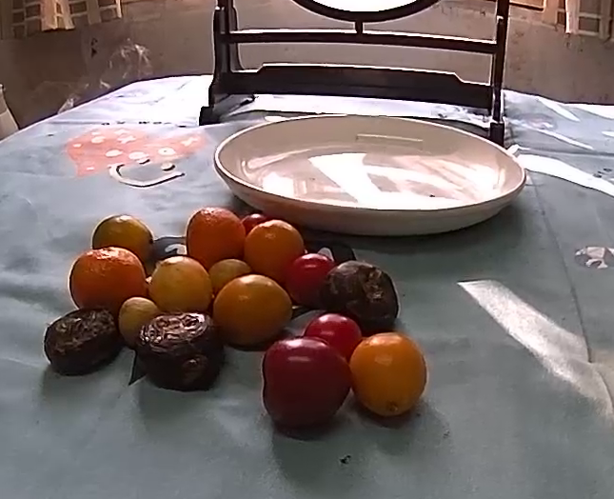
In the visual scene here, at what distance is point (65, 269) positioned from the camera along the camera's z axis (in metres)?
0.391

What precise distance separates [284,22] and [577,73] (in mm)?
672

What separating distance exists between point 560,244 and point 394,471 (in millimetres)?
246

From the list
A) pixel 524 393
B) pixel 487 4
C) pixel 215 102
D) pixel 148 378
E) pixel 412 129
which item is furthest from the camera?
pixel 487 4

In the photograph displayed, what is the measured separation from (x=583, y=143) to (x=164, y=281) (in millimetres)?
517

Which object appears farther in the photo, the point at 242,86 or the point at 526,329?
the point at 242,86

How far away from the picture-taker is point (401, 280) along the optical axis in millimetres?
357

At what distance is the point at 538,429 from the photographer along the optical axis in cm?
23.4

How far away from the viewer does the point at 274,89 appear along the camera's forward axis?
0.738m

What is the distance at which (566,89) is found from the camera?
1.208m

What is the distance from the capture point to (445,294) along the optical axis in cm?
33.8

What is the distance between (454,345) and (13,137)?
620 mm

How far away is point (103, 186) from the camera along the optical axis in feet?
1.711

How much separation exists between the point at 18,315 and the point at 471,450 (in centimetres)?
28.2

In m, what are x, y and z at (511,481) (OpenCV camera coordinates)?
(0.082, 0.090, 0.209)

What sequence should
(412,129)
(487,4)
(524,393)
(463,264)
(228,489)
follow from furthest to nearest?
(487,4)
(412,129)
(463,264)
(524,393)
(228,489)

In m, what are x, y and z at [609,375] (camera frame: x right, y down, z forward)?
(0.153, 0.059, 0.262)

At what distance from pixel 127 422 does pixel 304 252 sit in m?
0.152

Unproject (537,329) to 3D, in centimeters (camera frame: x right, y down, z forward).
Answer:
(12.6, 4.1, 30.1)

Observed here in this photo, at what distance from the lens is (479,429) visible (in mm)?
239

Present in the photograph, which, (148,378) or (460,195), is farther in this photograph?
(460,195)

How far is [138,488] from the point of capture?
0.711 ft

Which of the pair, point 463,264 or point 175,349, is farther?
point 463,264
